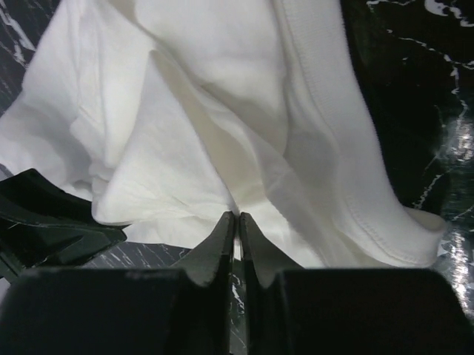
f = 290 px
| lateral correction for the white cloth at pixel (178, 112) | Left |
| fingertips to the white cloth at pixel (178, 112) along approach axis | 1.7 in |
